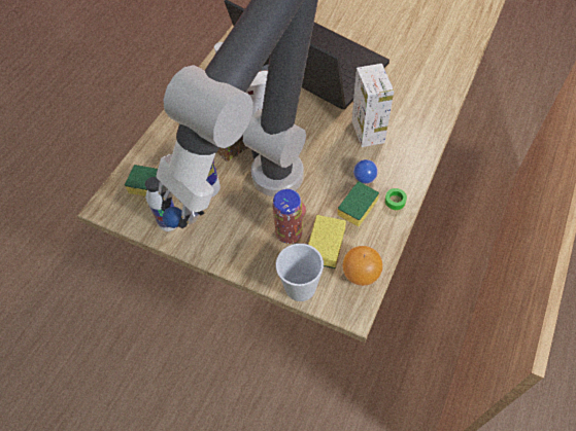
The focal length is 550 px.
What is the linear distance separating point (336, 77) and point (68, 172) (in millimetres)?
1452

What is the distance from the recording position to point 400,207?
125.0 cm

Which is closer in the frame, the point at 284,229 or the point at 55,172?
the point at 284,229

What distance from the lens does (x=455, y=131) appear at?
238.5 cm

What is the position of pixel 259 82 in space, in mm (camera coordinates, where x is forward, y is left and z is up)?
(1250, 65, 300)

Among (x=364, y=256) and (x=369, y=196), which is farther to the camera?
(x=369, y=196)

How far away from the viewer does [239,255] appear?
1.211 metres

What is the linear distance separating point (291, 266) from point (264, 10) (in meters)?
0.512

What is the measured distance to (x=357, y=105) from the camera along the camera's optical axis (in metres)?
1.320

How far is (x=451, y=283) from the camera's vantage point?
6.563 ft

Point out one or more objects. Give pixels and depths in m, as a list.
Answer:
- ball (365, 171): 1.257 m
- cup (300, 271): 1.168 m
- jar (288, 216): 1.123 m

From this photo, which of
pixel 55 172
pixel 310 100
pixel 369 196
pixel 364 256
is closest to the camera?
pixel 364 256

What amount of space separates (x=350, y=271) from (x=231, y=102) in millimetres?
459

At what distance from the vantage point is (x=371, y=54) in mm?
1520

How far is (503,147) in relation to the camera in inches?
91.67

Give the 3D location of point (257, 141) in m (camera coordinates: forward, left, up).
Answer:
(1.170, 0.065, 0.157)

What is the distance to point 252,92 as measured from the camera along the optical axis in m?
1.262

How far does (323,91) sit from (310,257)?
19.69 inches
